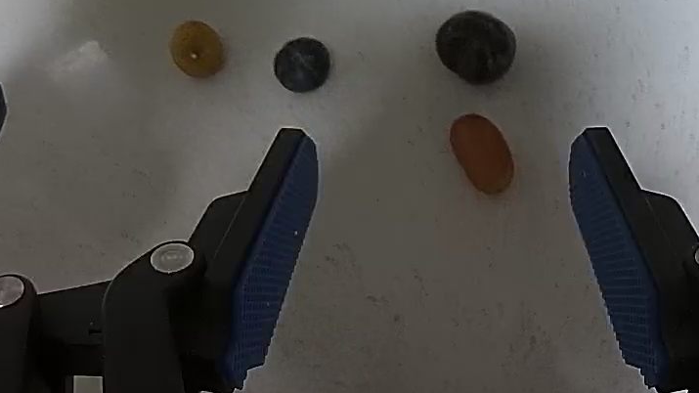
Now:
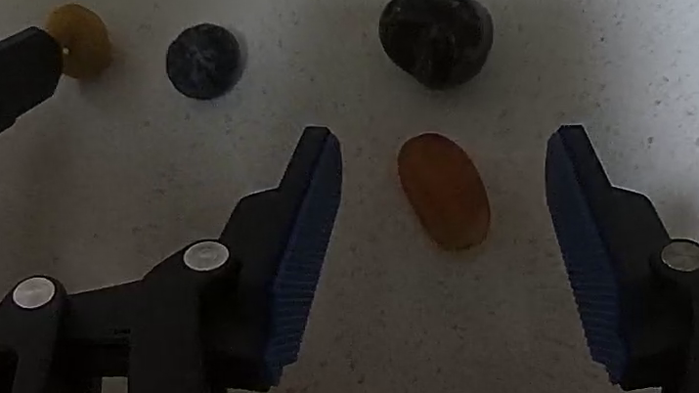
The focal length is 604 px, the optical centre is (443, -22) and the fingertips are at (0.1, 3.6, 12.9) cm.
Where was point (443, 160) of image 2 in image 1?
[484, 133]
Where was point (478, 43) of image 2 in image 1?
[506, 53]
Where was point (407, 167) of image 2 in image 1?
[457, 140]
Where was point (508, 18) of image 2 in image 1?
[529, 37]
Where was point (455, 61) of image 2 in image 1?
[490, 65]
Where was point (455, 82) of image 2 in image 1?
[490, 80]
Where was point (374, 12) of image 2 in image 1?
[431, 31]
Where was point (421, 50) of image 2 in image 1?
[466, 58]
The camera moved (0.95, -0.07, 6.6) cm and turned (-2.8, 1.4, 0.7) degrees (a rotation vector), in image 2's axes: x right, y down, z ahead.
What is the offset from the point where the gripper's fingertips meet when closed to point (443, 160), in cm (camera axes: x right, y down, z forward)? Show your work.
Match in image 1: (484, 133)
Lens distortion: small
Corrected for the turn = (484, 133) rotated by (2.8, -1.4, -0.7) degrees = (471, 101)
Disparity in y = 101 - 160 = -59 px
Pixels from centre = 101 - (-22) = 123 px
Depth = (focal length * move down - pixels from centre * move ahead) / disparity = (604 * (-0.07) - 123 * 6.6) / (-59) = (-42.28 - 811.8) / (-59) = -854.08 / (-59) = 14.5 cm
Right of the camera = (x - centre x) * depth / focal length = (443 - 443) * 14.5 / 604 = 0.0 cm
Down from the camera = (y - centre y) * depth / focal length = (160 - (-22)) * 14.5 / 604 = 4.4 cm
From the fingertips = (right, down, depth) - fingertips = (0.0, 4.4, 14.5) - (0.1, 3.6, 12.9) = (-0.1, 0.8, 1.6) cm
Is that point where the fingertips would close? maybe
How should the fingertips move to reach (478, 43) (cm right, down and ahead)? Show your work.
Match in image 1: (506, 53)
Lens distortion: small
Corrected for the turn = (506, 53) rotated by (2.8, -1.4, -0.7) degrees = (492, 22)
Disparity in y = 22 - 43 = -21 px
Pixels from centre = 22 - (-22) = 44 px
Depth = (focal length * move down - pixels from centre * move ahead) / disparity = (604 * (-0.07) - 44 * 6.6) / (-21) = (-42.28 - 290.4) / (-21) = -332.68 / (-21) = 15.8 cm
Right of the camera = (x - centre x) * depth / focal length = (478 - 443) * 15.8 / 604 = 0.9 cm
Down from the camera = (y - centre y) * depth / focal length = (43 - (-22)) * 15.8 / 604 = 1.7 cm
From the fingertips = (right, down, depth) - fingertips = (0.9, 1.7, 15.8) - (0.1, 3.6, 12.9) = (0.8, -1.9, 2.9) cm
Is that point where the fingertips would close? no
